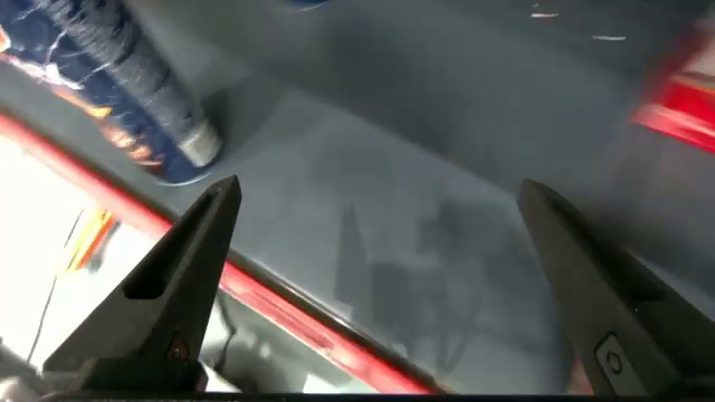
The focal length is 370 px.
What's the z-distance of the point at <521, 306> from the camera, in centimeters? 25.1 centimeters
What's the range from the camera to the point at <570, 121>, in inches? 12.0 inches
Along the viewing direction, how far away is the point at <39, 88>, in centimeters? 33.0 centimeters
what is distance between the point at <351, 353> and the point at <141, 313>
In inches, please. 7.8 inches
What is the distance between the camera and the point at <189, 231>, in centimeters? 9.5 centimeters
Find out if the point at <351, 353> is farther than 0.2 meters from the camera yes
